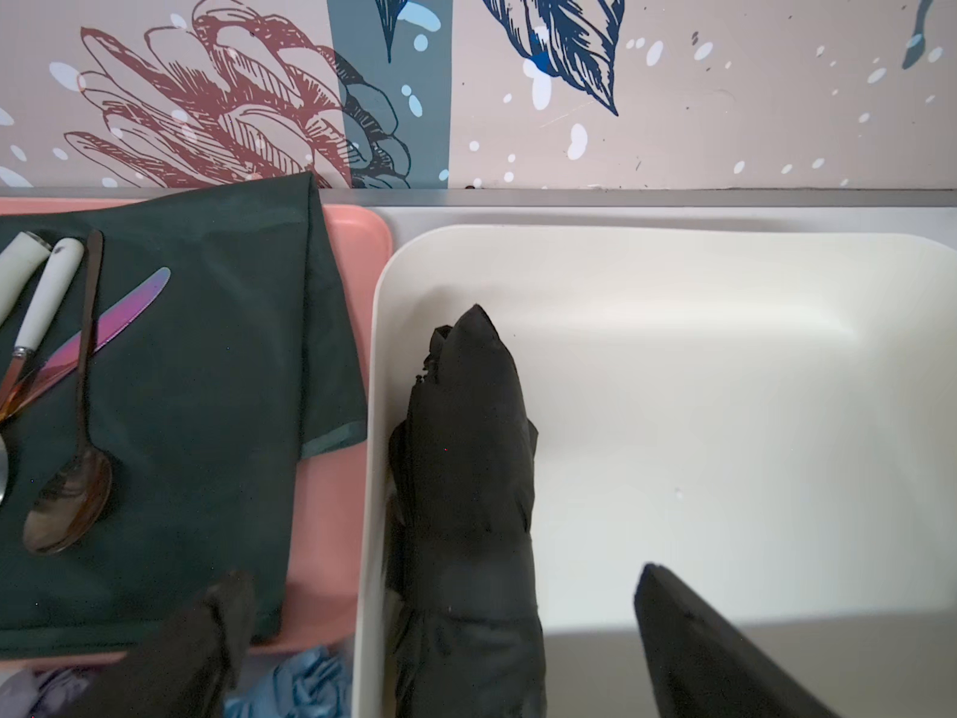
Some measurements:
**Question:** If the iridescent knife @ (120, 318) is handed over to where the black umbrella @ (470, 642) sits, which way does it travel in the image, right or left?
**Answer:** right

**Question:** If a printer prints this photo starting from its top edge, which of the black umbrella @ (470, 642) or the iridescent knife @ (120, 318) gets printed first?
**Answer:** the iridescent knife

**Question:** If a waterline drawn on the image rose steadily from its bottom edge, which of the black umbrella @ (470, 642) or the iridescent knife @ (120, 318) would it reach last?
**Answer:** the iridescent knife

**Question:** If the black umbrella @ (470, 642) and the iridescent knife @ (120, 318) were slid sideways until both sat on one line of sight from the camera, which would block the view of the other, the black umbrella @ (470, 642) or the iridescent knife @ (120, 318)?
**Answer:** the black umbrella

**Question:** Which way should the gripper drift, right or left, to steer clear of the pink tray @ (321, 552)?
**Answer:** right

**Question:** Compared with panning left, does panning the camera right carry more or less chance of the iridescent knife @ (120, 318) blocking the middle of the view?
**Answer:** less

